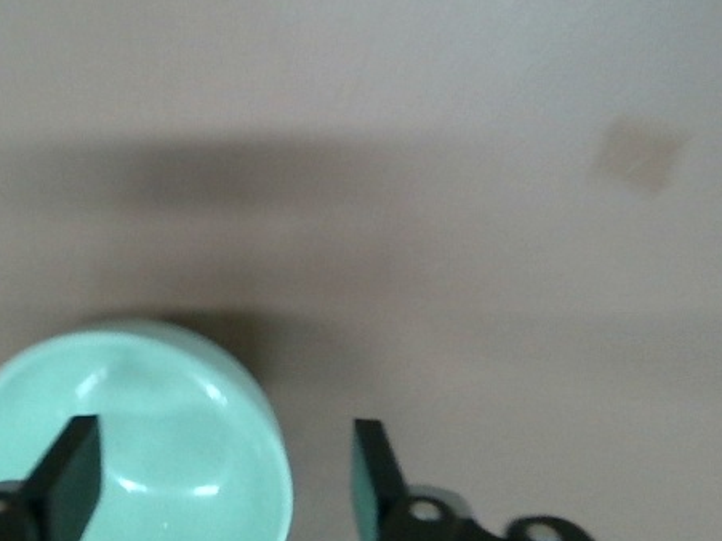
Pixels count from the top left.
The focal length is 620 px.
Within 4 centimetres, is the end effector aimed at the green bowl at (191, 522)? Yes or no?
no
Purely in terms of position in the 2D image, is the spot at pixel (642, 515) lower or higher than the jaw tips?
In the 2D image, the spot at pixel (642, 515) appears lower than the jaw tips.
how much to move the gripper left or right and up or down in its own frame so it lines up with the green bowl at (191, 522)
Go 25 millimetres left and 91 millimetres down.
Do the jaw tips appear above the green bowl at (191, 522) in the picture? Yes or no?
Yes.
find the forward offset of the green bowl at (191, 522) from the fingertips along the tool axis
108 millimetres or so.
